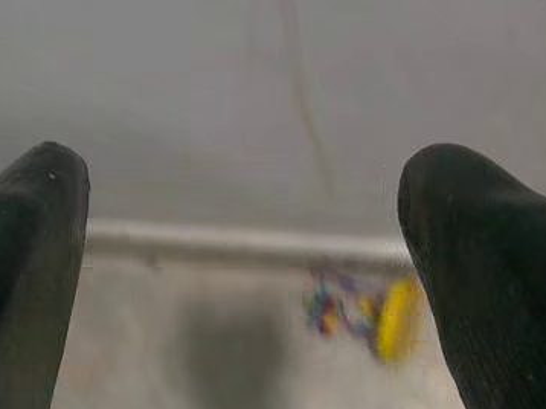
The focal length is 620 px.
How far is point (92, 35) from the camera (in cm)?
39.0
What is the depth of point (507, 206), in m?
0.08
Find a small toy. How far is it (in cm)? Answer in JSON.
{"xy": [392, 331], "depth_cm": 61.4}
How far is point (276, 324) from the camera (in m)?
0.73
